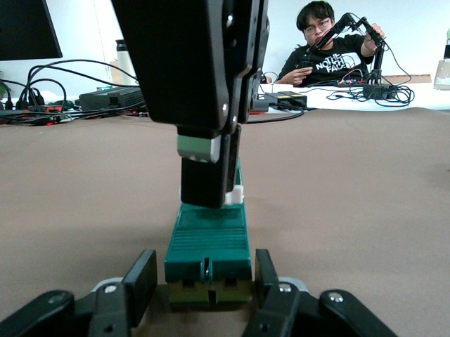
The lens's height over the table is 4.7 in.
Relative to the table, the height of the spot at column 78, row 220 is 0.0 in.
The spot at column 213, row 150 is 3.1 in above the table.
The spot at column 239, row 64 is 4.6 in above the table.
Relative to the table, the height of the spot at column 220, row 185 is 2.2 in.
